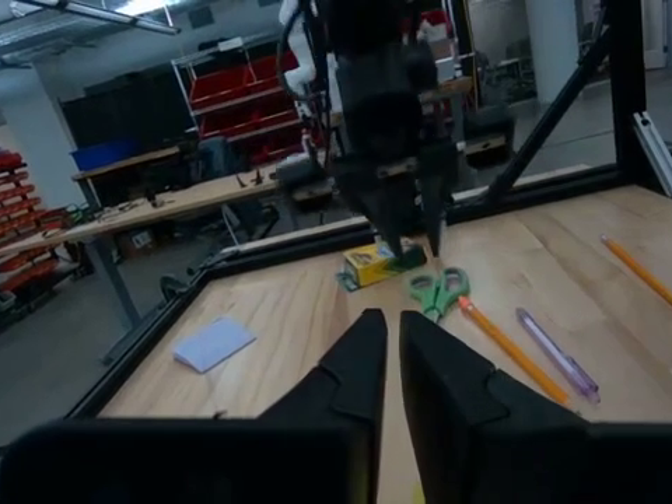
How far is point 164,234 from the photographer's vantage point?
15.260 feet

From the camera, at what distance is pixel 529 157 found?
2.334ft

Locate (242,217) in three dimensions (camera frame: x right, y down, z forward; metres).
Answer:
(-0.688, -0.254, 3.414)

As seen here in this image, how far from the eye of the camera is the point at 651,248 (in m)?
0.49

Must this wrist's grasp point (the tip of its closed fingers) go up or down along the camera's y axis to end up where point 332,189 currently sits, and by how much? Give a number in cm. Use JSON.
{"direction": "up", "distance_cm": 7.1}

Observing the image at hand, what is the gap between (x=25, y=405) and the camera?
2625 mm

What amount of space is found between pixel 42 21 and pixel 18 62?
1.965 feet

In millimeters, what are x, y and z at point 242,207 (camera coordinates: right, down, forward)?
(-690, -328, 3427)

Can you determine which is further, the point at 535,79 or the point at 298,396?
the point at 535,79

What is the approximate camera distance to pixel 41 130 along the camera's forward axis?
5.27m

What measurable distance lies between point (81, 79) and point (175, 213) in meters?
3.80

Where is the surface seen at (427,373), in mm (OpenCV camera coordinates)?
(16, 21, 78)

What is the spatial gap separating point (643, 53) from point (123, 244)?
4.82 meters

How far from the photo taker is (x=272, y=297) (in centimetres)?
67.7

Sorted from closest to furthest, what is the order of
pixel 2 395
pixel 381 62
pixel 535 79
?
pixel 381 62, pixel 2 395, pixel 535 79

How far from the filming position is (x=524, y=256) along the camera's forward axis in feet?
1.84

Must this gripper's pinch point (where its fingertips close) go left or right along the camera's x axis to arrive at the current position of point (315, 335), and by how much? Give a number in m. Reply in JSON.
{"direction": "left", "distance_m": 0.038}

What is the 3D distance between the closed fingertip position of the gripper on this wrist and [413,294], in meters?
0.45

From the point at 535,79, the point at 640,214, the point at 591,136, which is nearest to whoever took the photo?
the point at 640,214

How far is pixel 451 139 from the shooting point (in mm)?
328

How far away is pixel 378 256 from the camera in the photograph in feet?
2.08

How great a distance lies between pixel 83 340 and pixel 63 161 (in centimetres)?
288.7

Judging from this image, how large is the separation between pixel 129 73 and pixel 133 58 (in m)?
0.30

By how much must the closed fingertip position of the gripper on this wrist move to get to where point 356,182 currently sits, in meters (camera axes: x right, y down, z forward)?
(0.000, -0.071, 0.228)

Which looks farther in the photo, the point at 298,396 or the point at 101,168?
the point at 101,168

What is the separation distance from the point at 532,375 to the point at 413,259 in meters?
0.29

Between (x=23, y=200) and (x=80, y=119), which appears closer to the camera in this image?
(x=23, y=200)
